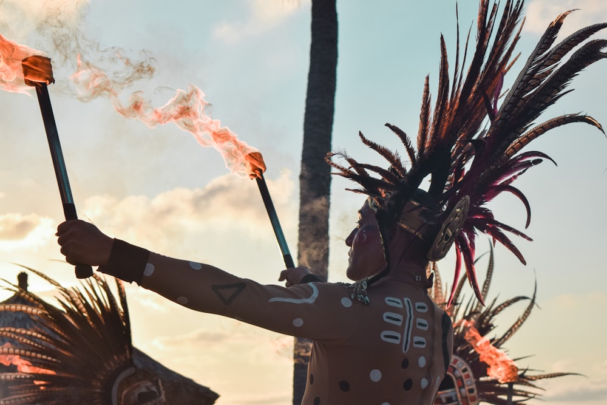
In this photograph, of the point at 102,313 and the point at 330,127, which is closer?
the point at 102,313

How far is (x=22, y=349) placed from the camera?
4.36 m

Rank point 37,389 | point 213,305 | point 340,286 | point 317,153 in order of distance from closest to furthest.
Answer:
1. point 213,305
2. point 340,286
3. point 37,389
4. point 317,153

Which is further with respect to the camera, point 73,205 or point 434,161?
point 434,161

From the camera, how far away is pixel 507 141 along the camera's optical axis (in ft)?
12.0

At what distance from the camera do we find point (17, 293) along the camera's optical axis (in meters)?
4.55

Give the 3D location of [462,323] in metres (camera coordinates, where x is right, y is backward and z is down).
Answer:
(1.70, -6.68, 1.29)

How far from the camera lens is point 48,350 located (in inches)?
171

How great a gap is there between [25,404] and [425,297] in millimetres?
2837

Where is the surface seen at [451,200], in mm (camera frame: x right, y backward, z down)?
(859, -3629, -14)

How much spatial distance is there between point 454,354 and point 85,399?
3.31m

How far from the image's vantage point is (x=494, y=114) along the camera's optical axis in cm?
378

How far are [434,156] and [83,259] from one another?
6.58 feet

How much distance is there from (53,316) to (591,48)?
3.91 m

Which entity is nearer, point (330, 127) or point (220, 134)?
point (220, 134)

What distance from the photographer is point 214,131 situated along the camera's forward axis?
4492 mm

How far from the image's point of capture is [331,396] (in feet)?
10.2

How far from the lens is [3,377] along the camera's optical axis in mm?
4328

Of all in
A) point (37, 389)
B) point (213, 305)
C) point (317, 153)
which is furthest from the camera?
point (317, 153)

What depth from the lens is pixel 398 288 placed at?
3.35 metres

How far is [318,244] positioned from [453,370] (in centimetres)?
251

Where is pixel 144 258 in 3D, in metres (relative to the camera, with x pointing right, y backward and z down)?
(-0.66, -2.57, 0.23)

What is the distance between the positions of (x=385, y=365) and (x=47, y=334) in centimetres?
253
